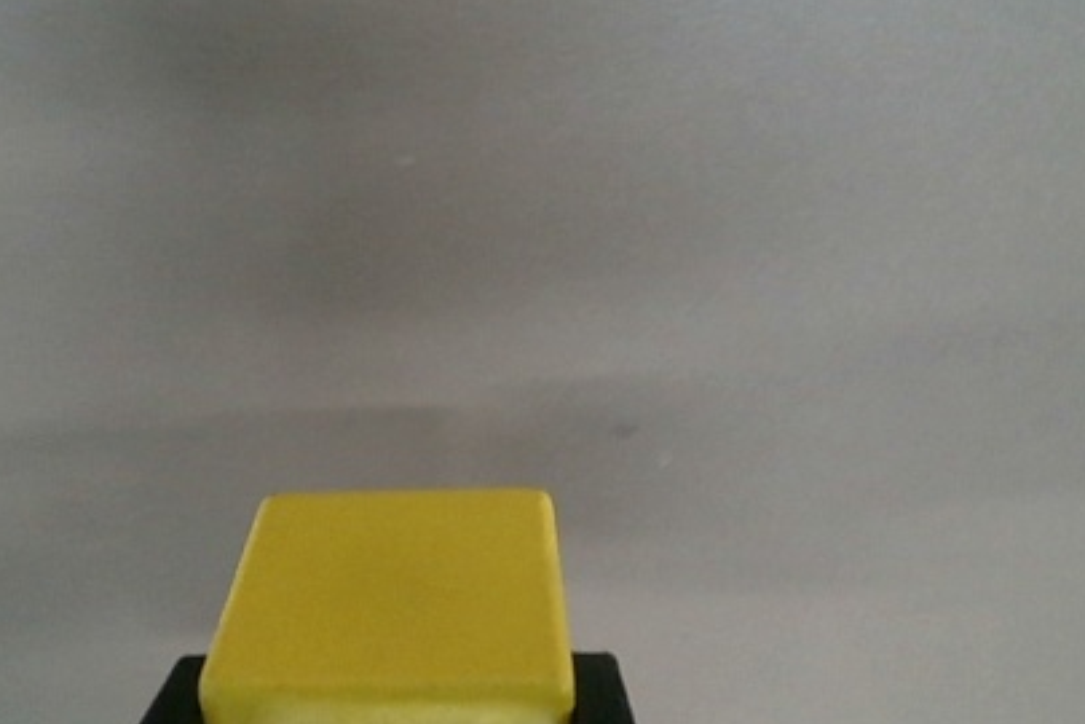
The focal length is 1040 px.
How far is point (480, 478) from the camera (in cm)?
22.7
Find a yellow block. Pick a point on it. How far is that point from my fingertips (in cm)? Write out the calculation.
Where the fingertips would meet: pixel (396, 703), depth ≈ 16.4 cm
Yellow block: pixel (389, 658), depth ≈ 13.4 cm
Forward = object depth - fingertip depth = 13.4 - 16.4 = -3.0 cm
Right of the fingertips ≈ 0.1 cm
Down from the fingertips ≈ -1.7 cm
Straight-line distance = sqrt(forward^2 + right^2 + down^2) = sqrt((-3.0)^2 + 0.1^2 + (-1.7)^2) = 3.4 cm
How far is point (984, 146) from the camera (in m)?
0.197
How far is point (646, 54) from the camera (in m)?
0.194
